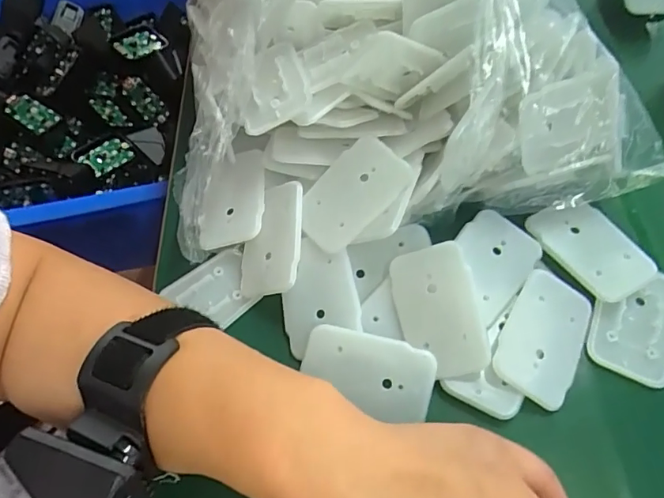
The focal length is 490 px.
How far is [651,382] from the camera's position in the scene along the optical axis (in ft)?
0.827

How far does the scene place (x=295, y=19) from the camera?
29.3cm

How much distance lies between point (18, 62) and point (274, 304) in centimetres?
54.6

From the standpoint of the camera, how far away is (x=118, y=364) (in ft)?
0.674

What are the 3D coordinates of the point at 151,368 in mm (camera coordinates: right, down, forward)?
(-75, 50, 204)

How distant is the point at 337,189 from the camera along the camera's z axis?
283 millimetres

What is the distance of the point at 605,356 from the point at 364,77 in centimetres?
19.8

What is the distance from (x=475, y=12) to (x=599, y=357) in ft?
0.629

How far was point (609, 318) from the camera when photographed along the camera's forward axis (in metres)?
0.265

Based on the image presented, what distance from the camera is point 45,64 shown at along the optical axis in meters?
0.581

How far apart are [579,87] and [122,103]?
0.516 meters

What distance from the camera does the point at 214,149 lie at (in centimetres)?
27.6

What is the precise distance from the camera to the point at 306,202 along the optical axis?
0.949 ft

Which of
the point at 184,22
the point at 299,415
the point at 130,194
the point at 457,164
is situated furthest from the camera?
the point at 184,22

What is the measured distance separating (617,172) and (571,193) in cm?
2.7

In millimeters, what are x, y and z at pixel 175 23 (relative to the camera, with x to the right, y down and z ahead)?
(-208, -300, 648)

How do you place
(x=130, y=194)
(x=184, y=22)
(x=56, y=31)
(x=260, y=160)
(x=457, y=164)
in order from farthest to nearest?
(x=184, y=22)
(x=56, y=31)
(x=130, y=194)
(x=260, y=160)
(x=457, y=164)

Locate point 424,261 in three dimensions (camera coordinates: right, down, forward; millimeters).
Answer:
(50, 7, 266)

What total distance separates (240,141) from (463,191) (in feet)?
0.472

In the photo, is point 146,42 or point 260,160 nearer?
point 260,160

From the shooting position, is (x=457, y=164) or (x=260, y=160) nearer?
(x=457, y=164)

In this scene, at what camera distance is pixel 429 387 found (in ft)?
0.830

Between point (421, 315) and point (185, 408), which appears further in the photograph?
point (421, 315)
